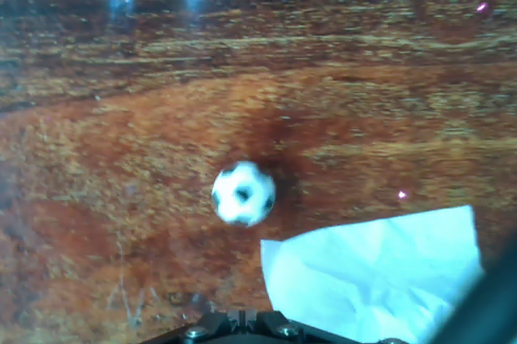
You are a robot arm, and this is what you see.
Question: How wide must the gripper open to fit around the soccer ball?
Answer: 36 mm

